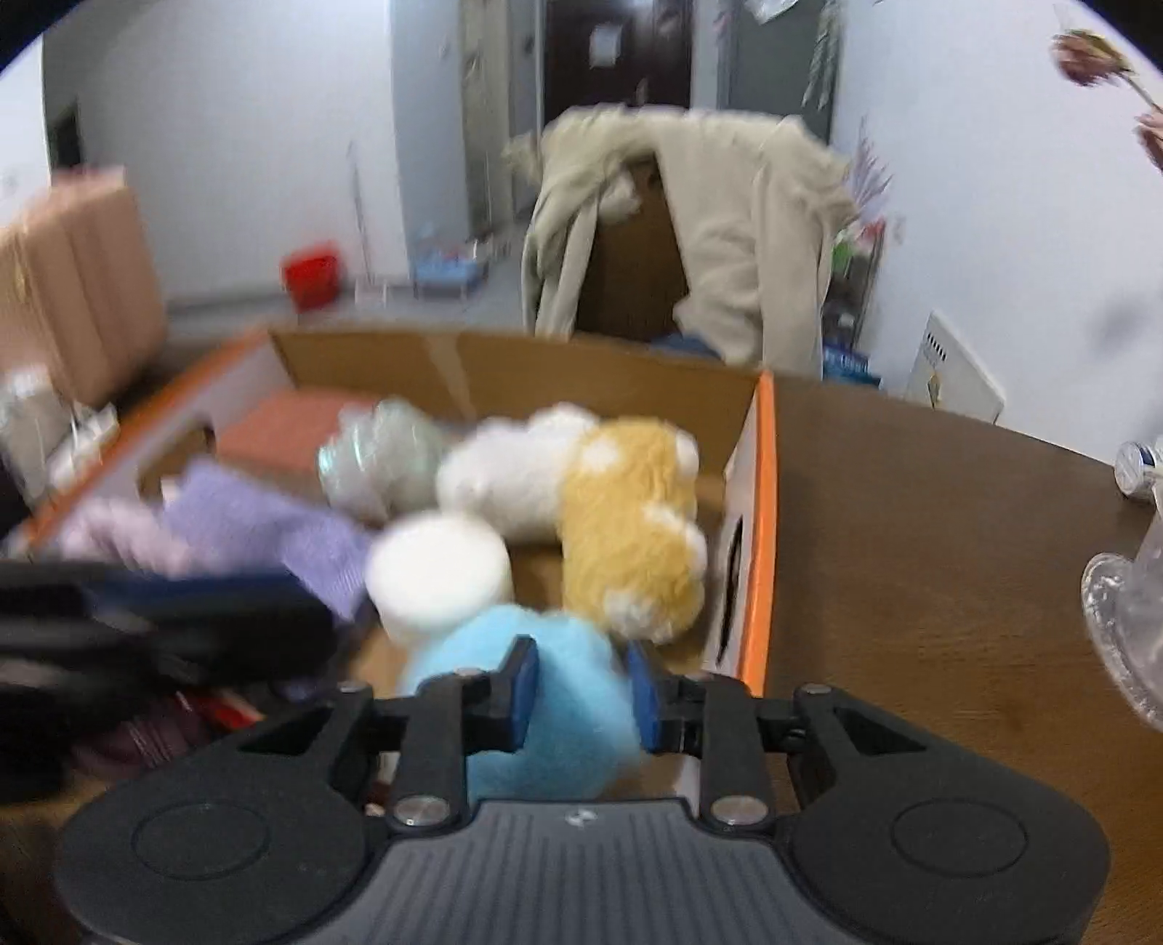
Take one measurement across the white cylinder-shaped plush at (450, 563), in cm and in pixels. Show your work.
True size ≈ 5.9 cm
Endpoints: (373, 602), (502, 538)
Size in the image = sqrt((502 - 373)^2 + (602 - 538)^2) = 144 px
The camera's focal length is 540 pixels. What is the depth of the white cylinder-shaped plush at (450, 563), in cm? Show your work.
Depth = focal length * true size / size in the image = 540 * 5.9 / 144 = 22.1 cm
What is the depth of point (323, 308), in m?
2.447
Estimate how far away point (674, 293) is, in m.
0.834
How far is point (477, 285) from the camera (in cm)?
256.6
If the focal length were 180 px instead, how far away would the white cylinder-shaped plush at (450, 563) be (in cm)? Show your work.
Depth = focal length * true size / size in the image = 180 * 5.9 / 144 = 7.4 cm
